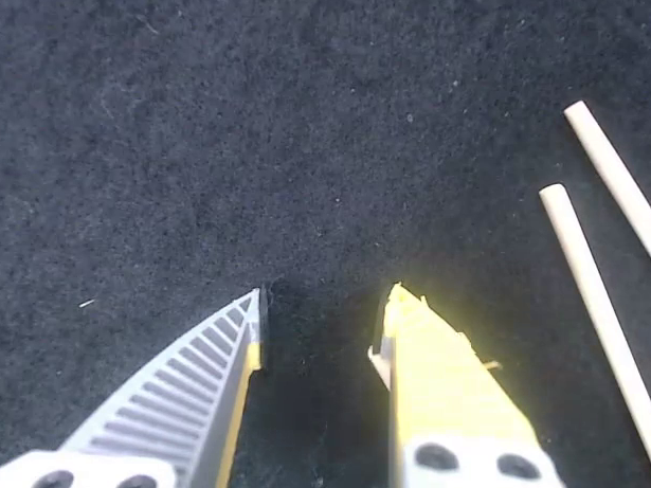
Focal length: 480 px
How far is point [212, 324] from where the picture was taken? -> 10.6 cm.
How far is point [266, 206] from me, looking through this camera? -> 12.1 cm.
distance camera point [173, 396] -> 8.6 cm.
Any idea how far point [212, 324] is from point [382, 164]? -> 5.7 cm.
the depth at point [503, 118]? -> 12.5 cm.
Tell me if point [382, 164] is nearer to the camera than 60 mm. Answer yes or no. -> No.
